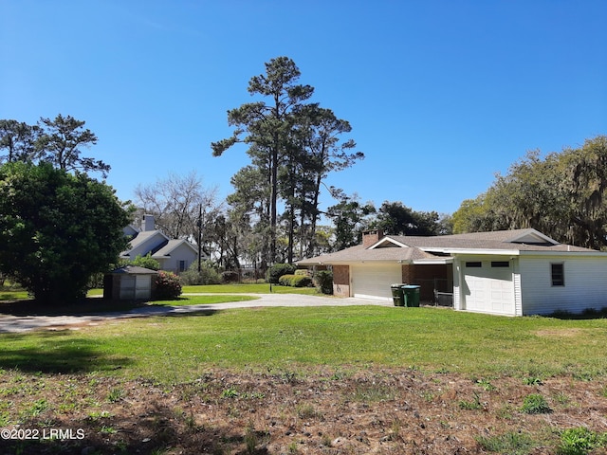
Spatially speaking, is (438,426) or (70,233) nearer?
(438,426)

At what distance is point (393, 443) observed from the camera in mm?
4074

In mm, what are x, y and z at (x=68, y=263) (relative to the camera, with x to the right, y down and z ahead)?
(-10822, 1683, 19031)

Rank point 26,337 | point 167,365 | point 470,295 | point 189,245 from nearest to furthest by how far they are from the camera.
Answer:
point 167,365 → point 26,337 → point 470,295 → point 189,245

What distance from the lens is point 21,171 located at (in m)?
19.1

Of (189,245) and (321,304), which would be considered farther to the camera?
(189,245)

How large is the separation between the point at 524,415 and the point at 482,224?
3183 centimetres

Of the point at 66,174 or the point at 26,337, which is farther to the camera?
the point at 66,174

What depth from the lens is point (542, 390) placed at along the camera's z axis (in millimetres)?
5730

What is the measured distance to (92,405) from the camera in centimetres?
510

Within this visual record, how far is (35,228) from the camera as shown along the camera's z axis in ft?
60.8

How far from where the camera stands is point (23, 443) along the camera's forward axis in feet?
12.6

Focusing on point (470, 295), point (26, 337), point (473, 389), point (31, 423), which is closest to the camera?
point (31, 423)

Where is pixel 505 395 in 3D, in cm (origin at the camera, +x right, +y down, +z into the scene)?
(269, 224, 548)

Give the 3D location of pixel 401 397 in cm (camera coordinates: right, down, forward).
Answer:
(129, 224, 542)

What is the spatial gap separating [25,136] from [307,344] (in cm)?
4803

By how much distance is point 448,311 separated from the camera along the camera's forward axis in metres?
17.0

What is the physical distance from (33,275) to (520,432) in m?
21.8

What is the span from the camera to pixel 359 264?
24625 millimetres

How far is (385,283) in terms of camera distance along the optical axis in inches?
896

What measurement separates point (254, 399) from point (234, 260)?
49360mm

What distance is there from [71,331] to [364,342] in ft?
27.9

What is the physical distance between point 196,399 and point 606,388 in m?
5.63
